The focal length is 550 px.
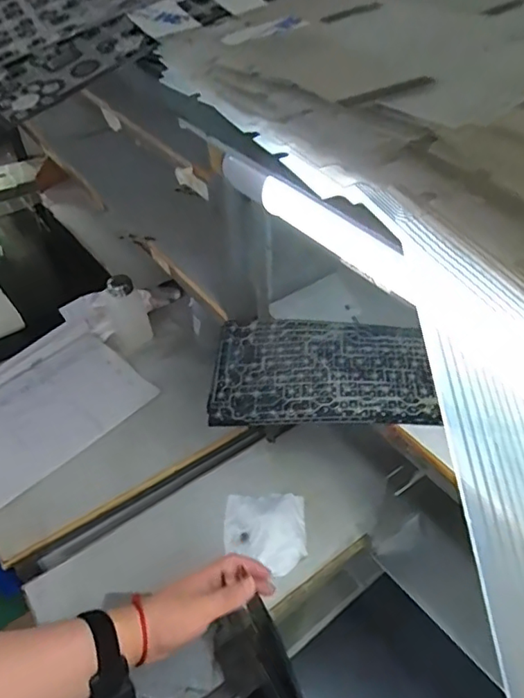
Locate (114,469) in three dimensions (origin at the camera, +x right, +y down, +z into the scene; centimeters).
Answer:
(-21.1, 17.3, 78.4)

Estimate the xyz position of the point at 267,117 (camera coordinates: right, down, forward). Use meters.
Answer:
(0.001, -0.059, 0.139)

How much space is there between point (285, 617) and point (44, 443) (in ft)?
1.44

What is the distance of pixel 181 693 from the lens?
58.1 cm

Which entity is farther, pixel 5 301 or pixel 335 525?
pixel 5 301

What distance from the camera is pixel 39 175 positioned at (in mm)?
1407

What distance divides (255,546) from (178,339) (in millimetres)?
439

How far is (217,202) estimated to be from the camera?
642mm

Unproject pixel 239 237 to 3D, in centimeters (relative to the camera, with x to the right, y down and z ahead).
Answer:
(-2.7, -13.5, 66.6)

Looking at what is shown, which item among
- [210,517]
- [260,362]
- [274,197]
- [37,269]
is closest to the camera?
[274,197]

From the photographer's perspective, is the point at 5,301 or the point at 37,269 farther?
the point at 37,269

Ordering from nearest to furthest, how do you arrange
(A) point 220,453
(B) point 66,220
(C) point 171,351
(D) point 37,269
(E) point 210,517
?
(E) point 210,517 → (A) point 220,453 → (C) point 171,351 → (B) point 66,220 → (D) point 37,269

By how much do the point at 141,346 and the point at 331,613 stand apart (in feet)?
1.88

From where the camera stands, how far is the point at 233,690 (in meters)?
0.60

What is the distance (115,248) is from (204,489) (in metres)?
0.69

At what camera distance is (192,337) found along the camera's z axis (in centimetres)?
100.0

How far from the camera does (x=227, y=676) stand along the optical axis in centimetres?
60.5

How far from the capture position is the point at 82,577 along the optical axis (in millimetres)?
709

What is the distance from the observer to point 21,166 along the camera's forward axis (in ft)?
4.82

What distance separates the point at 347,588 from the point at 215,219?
48.2cm

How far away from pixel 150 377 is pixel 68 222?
1.851 ft

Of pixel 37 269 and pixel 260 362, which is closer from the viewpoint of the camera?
pixel 260 362

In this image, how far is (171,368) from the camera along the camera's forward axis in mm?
956
